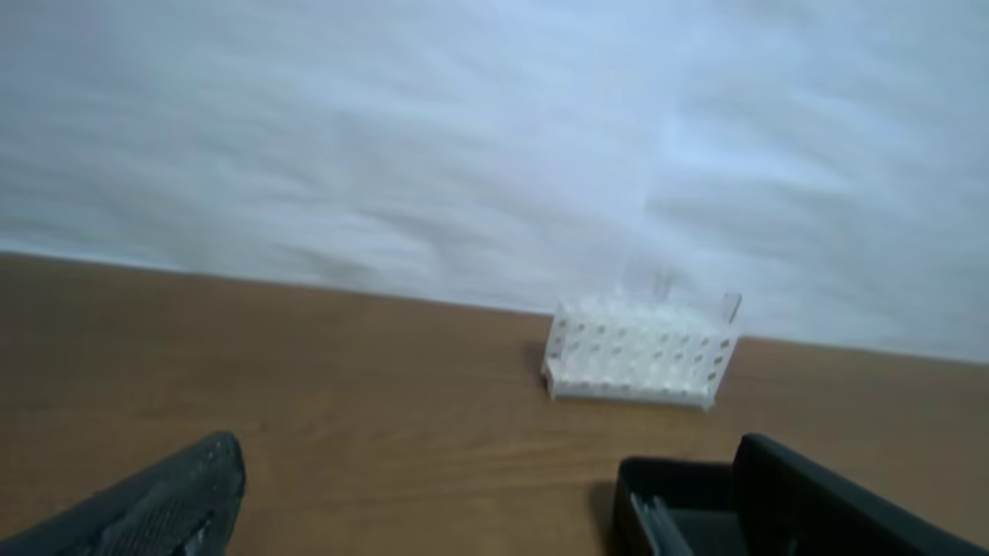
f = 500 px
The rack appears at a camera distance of four hundred ninety-two millimetres.
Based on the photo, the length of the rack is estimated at one hundred eighty-eight millimetres.
